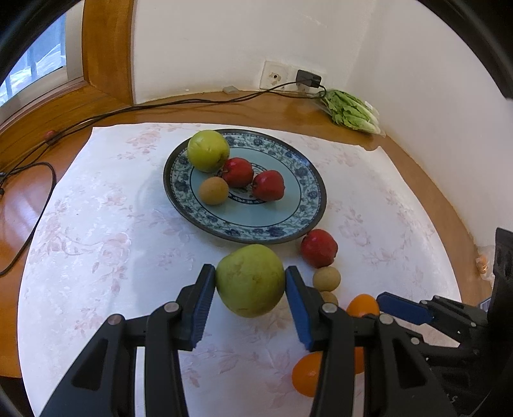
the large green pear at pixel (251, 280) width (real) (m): 0.041
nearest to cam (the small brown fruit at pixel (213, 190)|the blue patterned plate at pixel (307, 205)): small brown fruit
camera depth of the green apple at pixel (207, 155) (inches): 7.2
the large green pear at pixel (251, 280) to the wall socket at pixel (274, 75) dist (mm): 550
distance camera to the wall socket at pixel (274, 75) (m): 0.437
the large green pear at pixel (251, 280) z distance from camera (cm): 10.2
